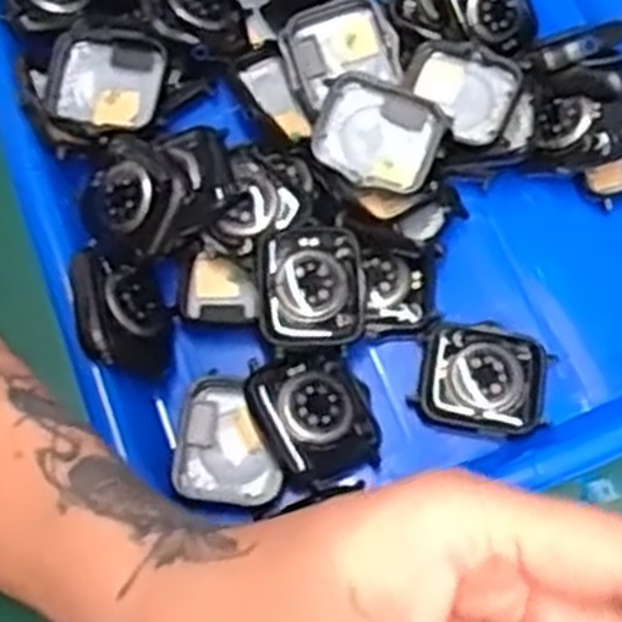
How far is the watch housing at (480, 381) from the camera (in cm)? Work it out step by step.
Endpoints: (418, 380), (545, 380)
Physical size ≈ 4.4 cm
Size in pixels = 545 − 418 = 127 px
Focal length ≈ 1030 px
Distance = focal length × physical size / size in pixels = 1030 × 4.4 / 127 = 35.7 cm
